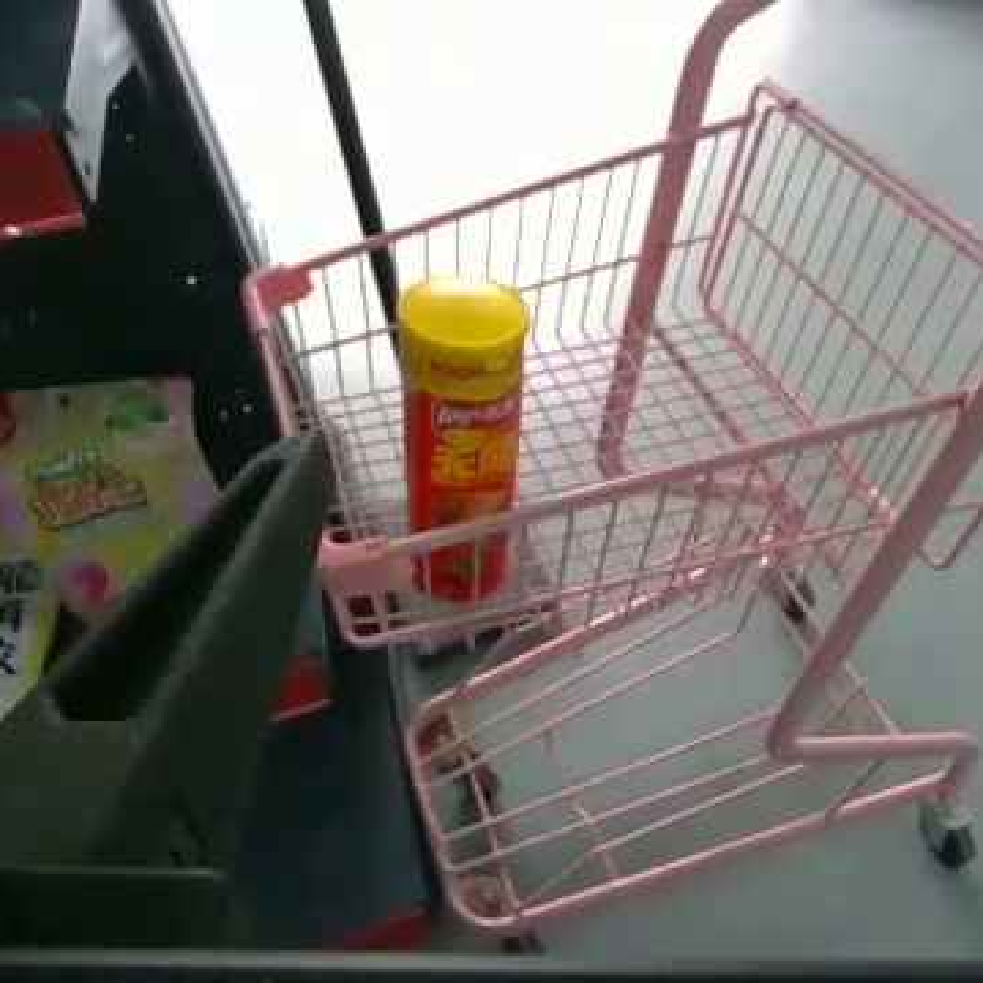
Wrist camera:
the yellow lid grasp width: 6.8 cm
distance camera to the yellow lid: 47.0 cm
